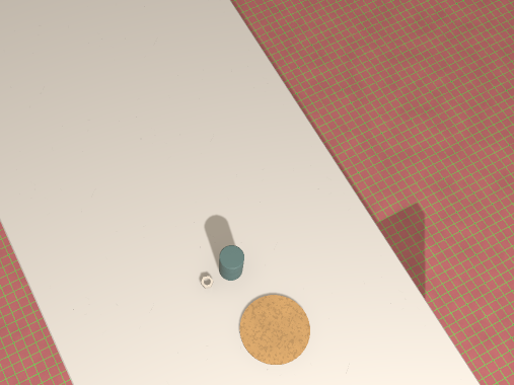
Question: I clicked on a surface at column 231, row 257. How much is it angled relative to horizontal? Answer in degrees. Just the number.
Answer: 0

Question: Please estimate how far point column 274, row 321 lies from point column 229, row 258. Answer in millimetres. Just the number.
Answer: 115

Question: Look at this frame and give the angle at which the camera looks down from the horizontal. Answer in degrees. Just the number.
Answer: 66

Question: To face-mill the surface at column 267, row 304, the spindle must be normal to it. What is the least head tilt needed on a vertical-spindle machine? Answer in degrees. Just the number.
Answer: 0

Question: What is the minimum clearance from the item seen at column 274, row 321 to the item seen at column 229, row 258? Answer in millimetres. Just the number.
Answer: 42

